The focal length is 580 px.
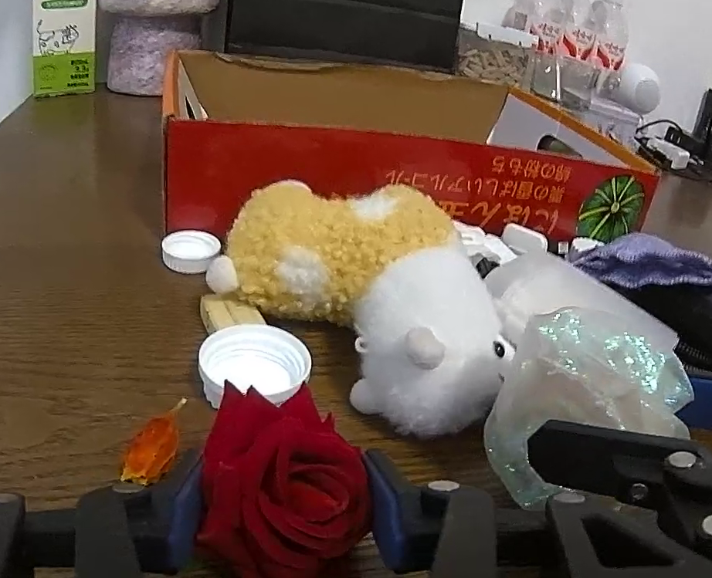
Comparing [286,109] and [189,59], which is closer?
[189,59]

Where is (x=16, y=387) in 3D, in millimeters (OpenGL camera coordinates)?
(-129, -37, -192)

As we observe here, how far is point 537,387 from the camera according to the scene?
16.3 centimetres

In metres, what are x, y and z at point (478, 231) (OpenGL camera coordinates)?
(0.070, 0.033, -0.322)

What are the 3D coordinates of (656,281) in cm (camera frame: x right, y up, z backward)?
(15.4, 0.6, -26.7)

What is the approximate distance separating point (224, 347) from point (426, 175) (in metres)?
0.163

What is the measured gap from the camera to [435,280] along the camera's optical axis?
217 millimetres

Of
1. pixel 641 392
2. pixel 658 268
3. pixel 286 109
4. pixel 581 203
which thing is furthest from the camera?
pixel 286 109

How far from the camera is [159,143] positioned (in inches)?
17.66

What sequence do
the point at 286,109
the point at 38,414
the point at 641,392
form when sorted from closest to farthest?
the point at 641,392 → the point at 38,414 → the point at 286,109

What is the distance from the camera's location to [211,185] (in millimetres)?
288

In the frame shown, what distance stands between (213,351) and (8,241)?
0.169 meters

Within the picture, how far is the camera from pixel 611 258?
28.9cm

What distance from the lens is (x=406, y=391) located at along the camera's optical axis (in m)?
0.195

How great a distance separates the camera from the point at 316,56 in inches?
23.74

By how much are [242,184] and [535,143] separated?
0.321m

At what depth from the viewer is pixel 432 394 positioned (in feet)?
0.630

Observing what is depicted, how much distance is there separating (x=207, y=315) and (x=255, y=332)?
2.8cm

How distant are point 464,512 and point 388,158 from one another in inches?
9.35

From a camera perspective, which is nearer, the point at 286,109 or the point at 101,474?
the point at 101,474

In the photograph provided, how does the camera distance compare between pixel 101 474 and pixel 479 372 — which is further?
pixel 479 372

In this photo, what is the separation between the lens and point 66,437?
0.583ft

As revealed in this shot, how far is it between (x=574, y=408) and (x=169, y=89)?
10.91 inches
